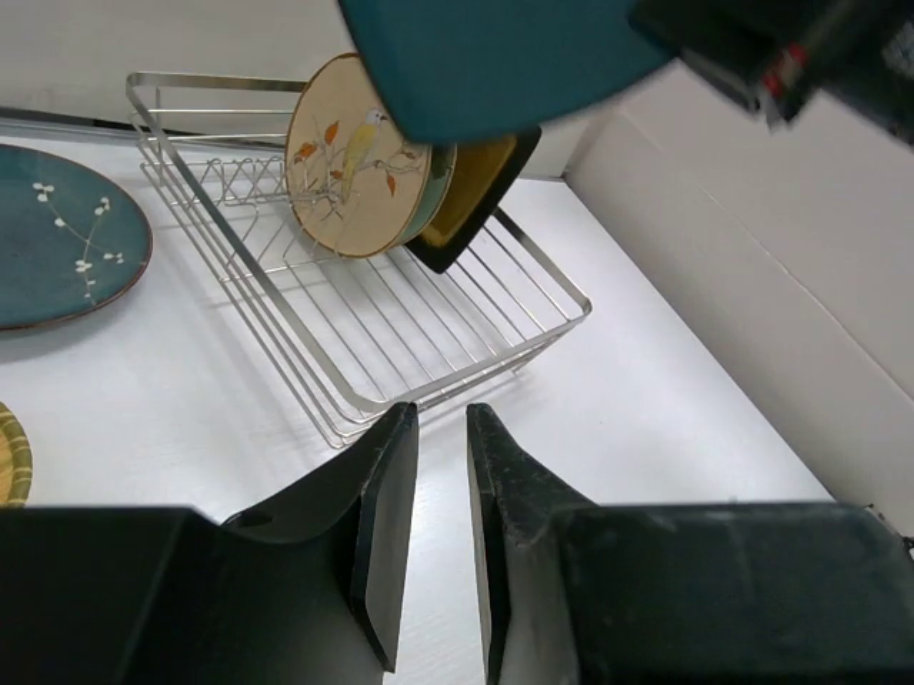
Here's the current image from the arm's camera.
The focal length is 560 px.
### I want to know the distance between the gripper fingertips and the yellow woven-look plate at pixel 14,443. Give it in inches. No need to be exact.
13 in, roughly.

